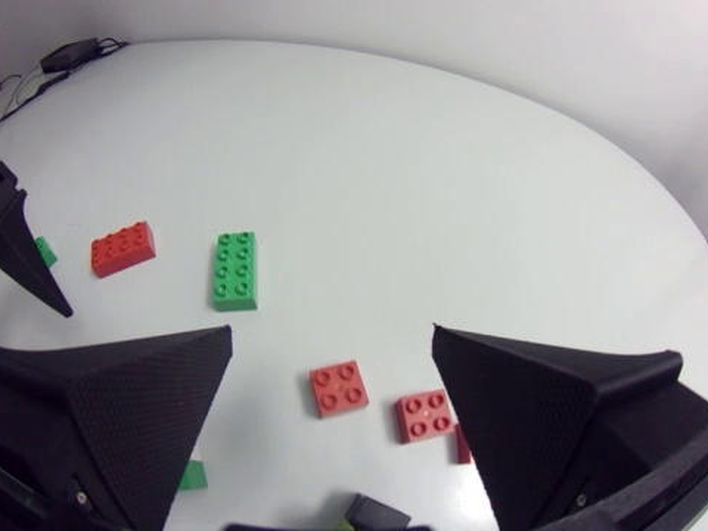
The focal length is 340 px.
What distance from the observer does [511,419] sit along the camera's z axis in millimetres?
68

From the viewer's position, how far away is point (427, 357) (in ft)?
0.792

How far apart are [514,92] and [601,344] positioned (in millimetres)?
523

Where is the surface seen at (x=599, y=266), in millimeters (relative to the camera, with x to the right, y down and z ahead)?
(280, 5, 309)

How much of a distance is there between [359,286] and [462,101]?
1.285 feet

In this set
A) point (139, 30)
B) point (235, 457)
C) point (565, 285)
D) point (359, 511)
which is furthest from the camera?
point (139, 30)

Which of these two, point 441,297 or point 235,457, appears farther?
point 441,297

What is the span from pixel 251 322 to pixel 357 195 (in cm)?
16.3

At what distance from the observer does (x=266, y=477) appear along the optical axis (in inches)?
7.18

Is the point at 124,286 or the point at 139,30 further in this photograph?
the point at 139,30

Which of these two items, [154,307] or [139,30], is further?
[139,30]

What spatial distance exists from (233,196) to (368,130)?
0.191 m

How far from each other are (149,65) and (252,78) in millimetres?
303

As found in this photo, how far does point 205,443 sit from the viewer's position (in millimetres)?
189

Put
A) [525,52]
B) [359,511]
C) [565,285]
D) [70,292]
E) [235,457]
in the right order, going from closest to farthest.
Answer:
[359,511], [235,457], [70,292], [565,285], [525,52]

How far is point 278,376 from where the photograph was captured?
0.223 meters

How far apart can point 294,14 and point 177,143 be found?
418 mm

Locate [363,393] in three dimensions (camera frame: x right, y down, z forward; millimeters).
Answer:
(7, 81, 202)

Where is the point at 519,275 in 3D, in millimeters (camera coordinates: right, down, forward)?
(157, 10, 292)

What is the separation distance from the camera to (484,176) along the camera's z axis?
0.370 m

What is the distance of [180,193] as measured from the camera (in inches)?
12.34

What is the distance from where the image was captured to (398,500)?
180 mm

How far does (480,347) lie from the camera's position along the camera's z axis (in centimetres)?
8.6
